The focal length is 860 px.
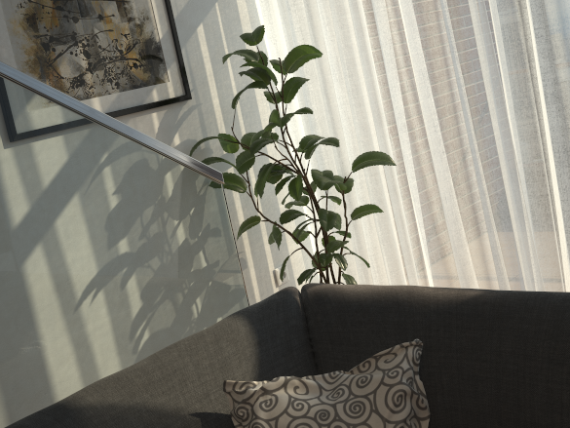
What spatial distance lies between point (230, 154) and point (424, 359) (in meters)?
2.23

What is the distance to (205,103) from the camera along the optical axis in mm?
3734

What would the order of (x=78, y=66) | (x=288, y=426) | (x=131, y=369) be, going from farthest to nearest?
(x=78, y=66)
(x=131, y=369)
(x=288, y=426)

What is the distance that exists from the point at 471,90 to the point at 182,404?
210 centimetres

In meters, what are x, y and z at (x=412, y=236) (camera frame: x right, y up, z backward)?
(0.56, -0.10, -3.80)

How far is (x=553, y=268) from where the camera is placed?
10.9 ft

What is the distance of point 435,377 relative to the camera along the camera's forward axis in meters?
1.70

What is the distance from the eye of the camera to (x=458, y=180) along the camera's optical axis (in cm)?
353

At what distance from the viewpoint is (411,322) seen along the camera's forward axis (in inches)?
71.3

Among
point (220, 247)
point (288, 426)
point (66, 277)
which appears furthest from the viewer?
point (220, 247)

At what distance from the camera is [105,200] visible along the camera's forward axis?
6.48 ft

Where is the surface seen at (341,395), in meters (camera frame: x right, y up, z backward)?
(0.11, -0.34, -1.67)

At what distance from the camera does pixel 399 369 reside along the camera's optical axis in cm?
166

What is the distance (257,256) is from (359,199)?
0.54 metres

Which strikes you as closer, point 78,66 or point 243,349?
point 243,349

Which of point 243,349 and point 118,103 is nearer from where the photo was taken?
point 243,349

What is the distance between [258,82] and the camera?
3468 millimetres

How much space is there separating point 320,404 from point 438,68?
2089mm

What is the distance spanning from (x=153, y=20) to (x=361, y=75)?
0.91 metres

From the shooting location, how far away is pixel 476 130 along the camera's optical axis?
340 centimetres

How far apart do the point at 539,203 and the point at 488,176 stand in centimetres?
25

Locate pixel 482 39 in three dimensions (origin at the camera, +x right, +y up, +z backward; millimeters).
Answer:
(734, 647, -3189)
